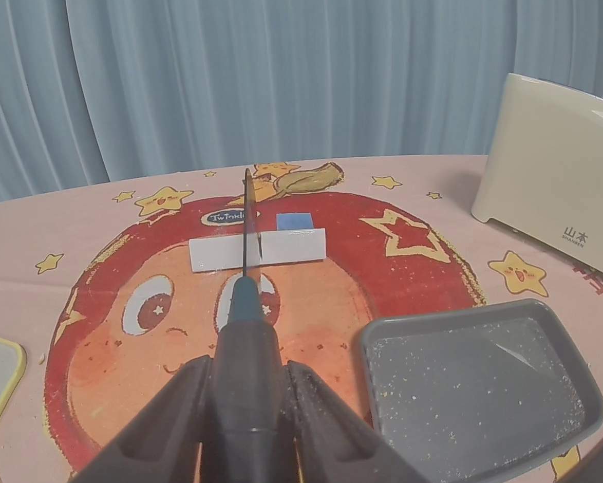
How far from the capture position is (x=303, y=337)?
0.172m

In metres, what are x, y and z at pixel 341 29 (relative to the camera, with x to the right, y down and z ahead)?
(0.151, -0.650, 0.691)

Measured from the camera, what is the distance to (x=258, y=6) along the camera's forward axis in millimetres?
617

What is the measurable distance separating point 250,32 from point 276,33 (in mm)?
81

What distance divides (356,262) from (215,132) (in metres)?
0.783

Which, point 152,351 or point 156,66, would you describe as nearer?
point 152,351

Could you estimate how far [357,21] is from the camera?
695 mm

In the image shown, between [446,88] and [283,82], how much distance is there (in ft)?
1.968

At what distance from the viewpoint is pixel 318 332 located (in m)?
0.175

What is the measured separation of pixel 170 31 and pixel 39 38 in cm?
47.9

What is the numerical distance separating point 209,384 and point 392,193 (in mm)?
313

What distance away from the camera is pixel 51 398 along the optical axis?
0.367 feet

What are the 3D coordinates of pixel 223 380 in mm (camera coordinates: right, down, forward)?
(-21, 39, 68)

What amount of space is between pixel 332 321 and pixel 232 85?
82.4cm

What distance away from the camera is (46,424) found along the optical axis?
9.8cm

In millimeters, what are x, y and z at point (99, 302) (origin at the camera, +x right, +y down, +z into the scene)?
(-167, 55, 182)

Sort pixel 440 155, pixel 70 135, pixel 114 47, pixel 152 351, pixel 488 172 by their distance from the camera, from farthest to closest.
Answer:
pixel 70 135 → pixel 114 47 → pixel 440 155 → pixel 488 172 → pixel 152 351

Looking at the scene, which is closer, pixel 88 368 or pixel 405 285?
pixel 88 368

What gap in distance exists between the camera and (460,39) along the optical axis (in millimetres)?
732

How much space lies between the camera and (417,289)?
206mm

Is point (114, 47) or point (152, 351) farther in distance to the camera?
point (114, 47)

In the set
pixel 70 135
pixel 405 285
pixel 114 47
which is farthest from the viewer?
pixel 70 135

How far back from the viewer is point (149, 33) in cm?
59.9
